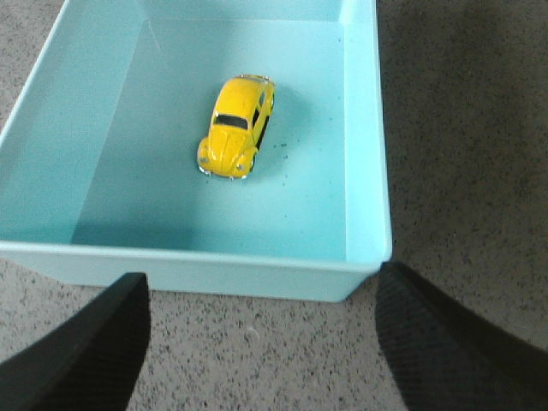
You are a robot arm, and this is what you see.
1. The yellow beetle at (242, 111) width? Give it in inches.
1.9 inches.
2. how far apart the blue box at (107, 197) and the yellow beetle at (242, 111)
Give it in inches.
5.2 inches.
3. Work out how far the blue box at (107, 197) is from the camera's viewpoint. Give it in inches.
13.8 inches.
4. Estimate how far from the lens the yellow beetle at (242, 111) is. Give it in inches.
13.4 inches.
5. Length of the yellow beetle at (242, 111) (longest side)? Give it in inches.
3.7 inches.
